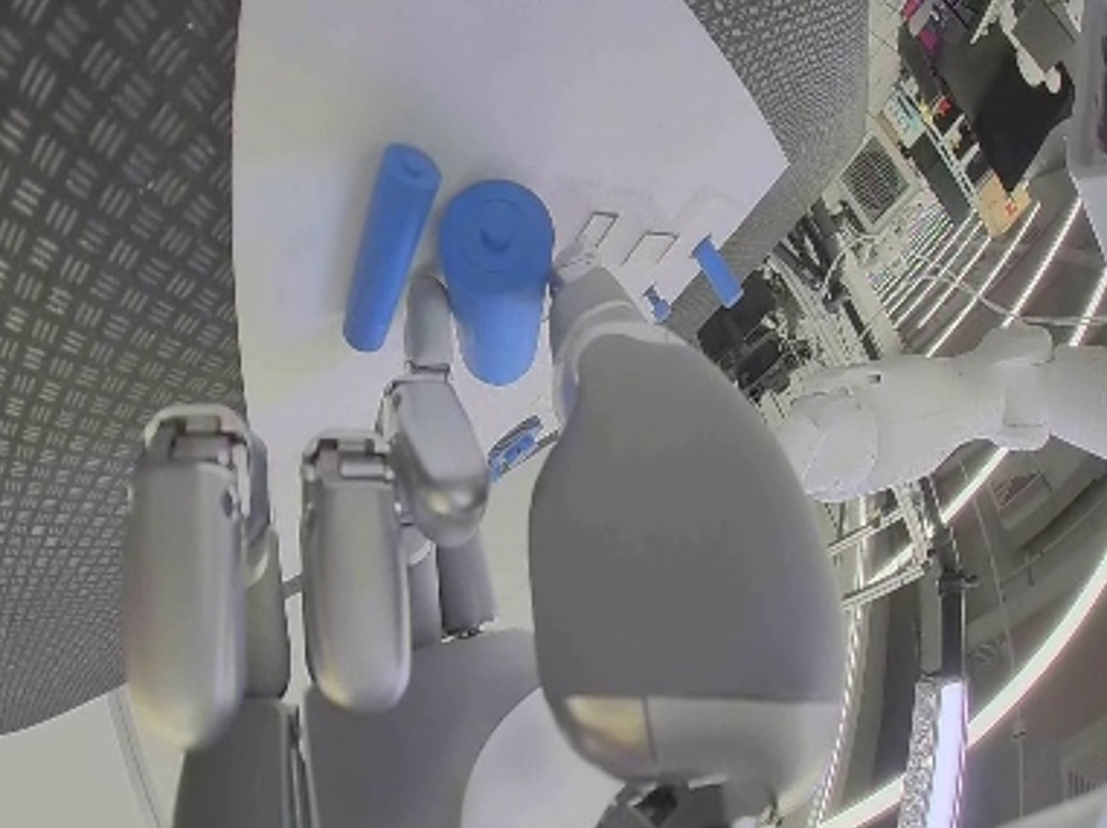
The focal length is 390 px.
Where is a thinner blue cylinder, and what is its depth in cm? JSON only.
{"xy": [387, 242], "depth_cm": 9.6}
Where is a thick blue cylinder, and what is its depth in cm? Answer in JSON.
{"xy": [501, 274], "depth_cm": 11.1}
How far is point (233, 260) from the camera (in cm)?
8.7
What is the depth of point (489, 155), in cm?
11.3
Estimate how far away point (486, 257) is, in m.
0.11
